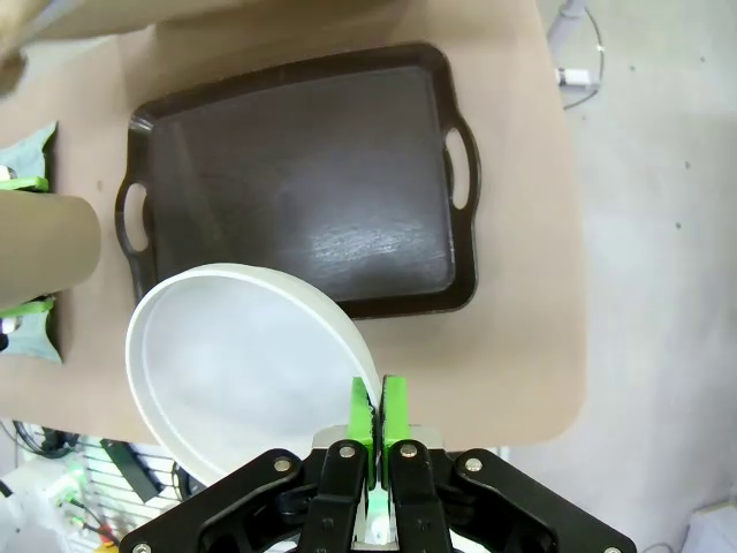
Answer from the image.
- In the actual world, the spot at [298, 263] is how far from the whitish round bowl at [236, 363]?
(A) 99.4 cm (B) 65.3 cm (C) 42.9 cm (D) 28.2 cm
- D
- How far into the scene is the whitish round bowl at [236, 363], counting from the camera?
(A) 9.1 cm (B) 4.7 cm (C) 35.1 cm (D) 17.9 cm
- D
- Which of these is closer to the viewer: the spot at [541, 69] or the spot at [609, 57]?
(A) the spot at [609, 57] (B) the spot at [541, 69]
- B
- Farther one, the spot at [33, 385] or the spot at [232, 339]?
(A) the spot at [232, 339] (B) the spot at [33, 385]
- B
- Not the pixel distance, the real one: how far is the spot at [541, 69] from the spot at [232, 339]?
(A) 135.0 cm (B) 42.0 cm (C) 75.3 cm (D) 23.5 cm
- B
